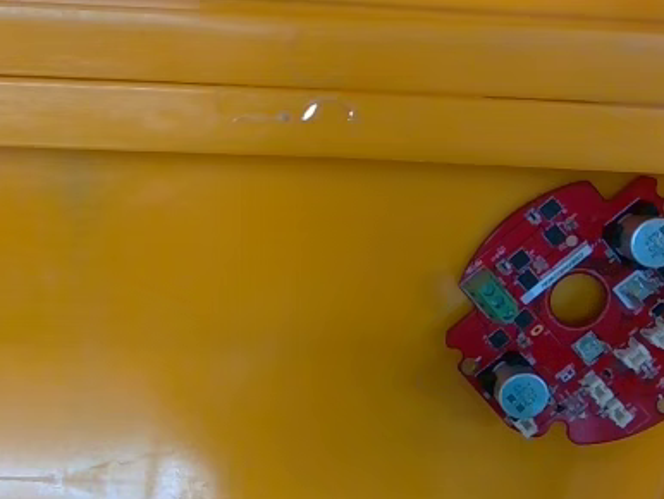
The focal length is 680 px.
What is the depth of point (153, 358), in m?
0.240
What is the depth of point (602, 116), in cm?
15.1
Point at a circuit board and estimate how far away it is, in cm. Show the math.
Location: (580, 310)
Edges: (571, 184), (571, 439)
Apparent size = 439 - 184 = 255 px
Physical size ≈ 8.9 cm
Distance = focal length · physical size / apparent size = 680 · 8.9 / 255 = 23.7 cm
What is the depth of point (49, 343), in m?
0.237
